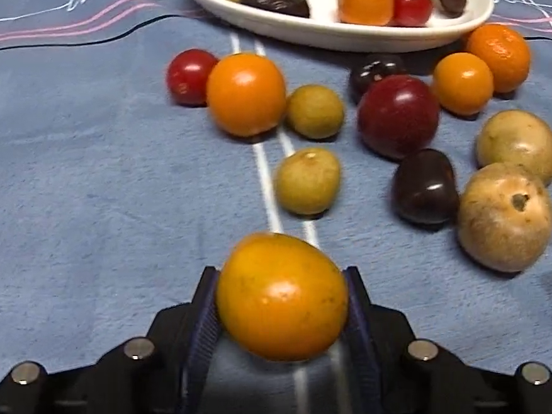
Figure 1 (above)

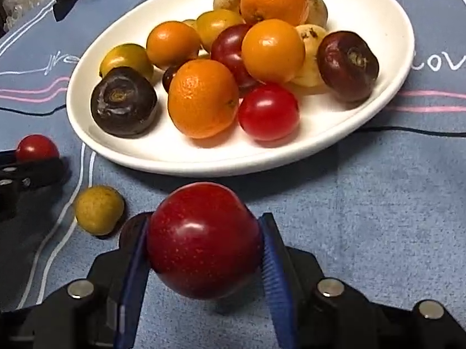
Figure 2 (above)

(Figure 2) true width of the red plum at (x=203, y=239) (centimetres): 4
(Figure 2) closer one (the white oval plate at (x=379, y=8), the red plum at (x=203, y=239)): red plum
